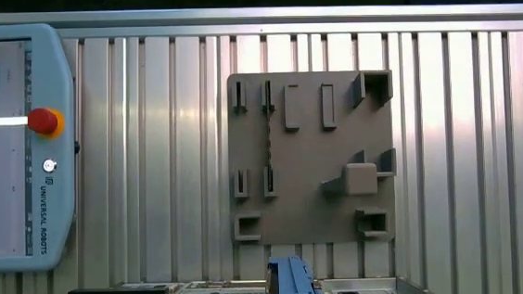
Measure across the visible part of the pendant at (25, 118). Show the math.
Real span ≈ 29.1 cm
Edge pixels: (25, 24), (25, 271)
Apparent span = 271 - 24 = 247 px
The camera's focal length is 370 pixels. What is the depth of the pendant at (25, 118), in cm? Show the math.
Distance = focal length · real span / apparent span = 370 · 29.1 / 247 = 43.6 cm
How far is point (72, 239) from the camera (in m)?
0.460
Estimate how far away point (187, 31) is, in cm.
47.3
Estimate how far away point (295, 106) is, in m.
0.454
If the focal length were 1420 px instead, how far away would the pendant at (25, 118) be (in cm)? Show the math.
Distance = focal length · real span / apparent span = 1420 · 29.1 / 247 = 167.3 cm
